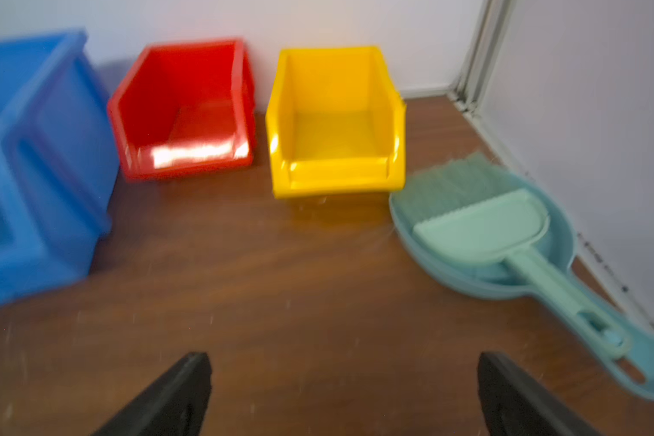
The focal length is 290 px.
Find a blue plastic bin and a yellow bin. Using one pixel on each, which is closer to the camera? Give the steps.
Blue plastic bin: at (13, 157), depth: about 19.3 cm
Yellow bin: at (337, 105), depth: about 40.4 cm
Compare the depths: 19.3 < 40.4
Answer: blue plastic bin
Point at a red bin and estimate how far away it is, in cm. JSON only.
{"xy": [182, 102], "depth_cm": 41.3}
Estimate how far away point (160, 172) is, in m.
0.293
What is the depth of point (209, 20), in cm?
36.2
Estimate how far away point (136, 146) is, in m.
0.294
